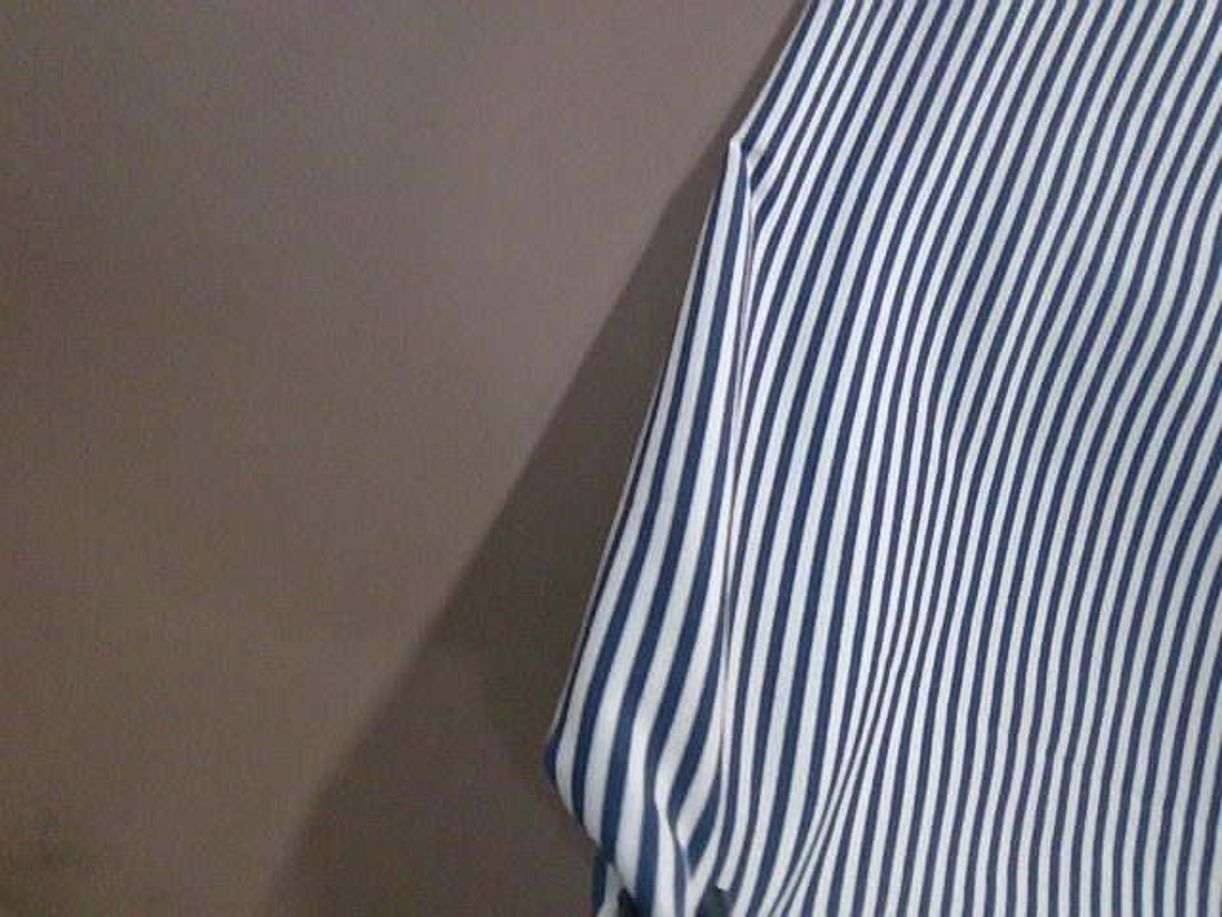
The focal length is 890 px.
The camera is 23 cm above the work surface.
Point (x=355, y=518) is 0 cm above the work surface.
